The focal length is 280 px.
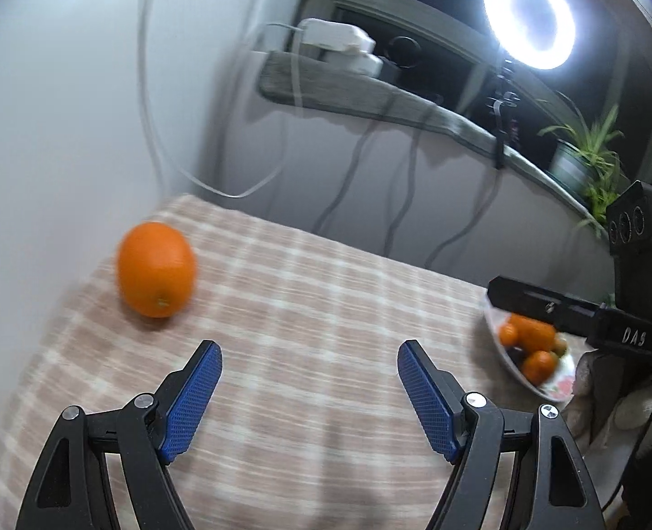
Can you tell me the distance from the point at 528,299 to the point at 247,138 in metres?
0.446

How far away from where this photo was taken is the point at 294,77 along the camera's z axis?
34.4cm

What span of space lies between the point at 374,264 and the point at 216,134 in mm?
325

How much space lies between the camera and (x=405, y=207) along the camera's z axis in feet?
1.607

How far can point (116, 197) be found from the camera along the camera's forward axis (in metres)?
0.197

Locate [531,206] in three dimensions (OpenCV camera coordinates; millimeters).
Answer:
(426, -121, 453)

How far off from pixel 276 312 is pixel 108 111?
0.718ft

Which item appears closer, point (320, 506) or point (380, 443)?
point (320, 506)

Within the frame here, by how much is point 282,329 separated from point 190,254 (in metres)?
0.091

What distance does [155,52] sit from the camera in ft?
0.518

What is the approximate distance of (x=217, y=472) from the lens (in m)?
0.116

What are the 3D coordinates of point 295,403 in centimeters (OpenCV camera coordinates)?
(-2.0, 9.2, 16.9)

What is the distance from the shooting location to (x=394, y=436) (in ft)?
0.555

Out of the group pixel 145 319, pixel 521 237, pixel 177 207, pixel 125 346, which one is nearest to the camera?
pixel 125 346

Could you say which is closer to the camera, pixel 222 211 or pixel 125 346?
pixel 125 346

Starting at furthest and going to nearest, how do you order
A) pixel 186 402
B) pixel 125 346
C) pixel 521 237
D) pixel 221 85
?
pixel 521 237
pixel 221 85
pixel 125 346
pixel 186 402

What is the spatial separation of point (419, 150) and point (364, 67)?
163mm

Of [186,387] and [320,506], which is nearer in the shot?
[186,387]

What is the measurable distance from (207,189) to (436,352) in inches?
16.45

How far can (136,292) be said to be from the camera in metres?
0.149

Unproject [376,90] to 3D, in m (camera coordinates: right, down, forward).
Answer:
(0.079, -0.263, 0.359)

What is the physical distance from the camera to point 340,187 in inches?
18.62

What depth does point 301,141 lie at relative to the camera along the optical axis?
1.387 ft
